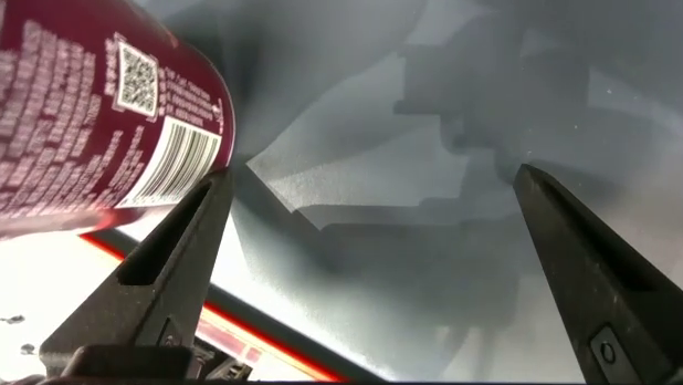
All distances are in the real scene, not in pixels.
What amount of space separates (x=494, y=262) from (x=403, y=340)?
4.3cm

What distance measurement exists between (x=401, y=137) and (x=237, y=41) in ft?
0.23

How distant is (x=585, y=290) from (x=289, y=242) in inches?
3.59

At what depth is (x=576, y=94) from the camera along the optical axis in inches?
5.20

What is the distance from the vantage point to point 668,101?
131 mm

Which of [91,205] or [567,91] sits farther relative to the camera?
[567,91]

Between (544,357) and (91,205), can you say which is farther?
(544,357)

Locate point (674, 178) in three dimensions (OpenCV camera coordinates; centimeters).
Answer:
(12.1, -0.5, 13.1)

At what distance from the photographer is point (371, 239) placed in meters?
0.13

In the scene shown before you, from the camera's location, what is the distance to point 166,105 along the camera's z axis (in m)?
0.10

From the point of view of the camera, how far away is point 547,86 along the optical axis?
0.434ft

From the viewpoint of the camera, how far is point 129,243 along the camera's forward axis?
14.3 centimetres

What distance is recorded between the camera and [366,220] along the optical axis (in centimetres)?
13.3

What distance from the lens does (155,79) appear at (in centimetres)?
9.0

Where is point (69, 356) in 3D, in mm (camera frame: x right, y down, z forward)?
(-47, 28, 63)

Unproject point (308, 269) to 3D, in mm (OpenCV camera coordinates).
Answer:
(-12, 28, 134)

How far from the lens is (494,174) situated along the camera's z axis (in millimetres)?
132

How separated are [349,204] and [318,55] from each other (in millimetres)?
55

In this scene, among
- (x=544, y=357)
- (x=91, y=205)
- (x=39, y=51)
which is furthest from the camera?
(x=544, y=357)

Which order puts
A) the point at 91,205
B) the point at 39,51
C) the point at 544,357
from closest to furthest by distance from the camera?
the point at 39,51 → the point at 91,205 → the point at 544,357

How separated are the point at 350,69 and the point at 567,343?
5.01 inches

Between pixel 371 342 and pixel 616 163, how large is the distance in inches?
4.35

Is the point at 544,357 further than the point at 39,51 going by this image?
Yes
